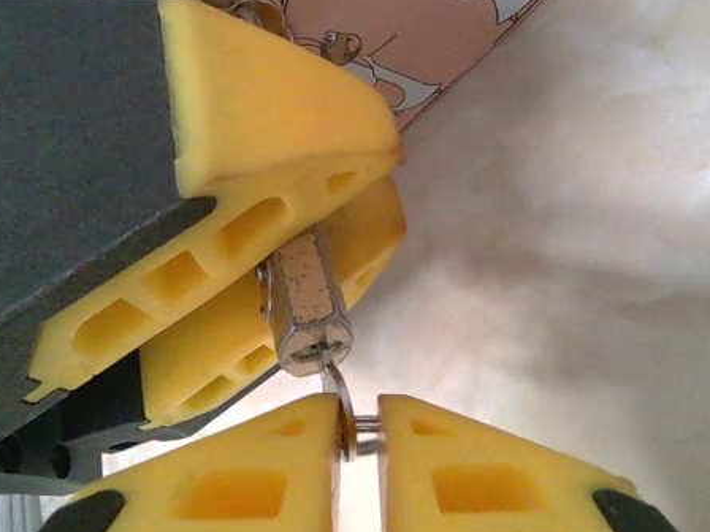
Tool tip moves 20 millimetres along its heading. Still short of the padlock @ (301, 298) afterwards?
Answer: no
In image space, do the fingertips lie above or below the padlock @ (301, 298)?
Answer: below
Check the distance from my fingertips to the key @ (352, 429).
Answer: ~0.2 centimetres
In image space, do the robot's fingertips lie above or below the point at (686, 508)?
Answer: above
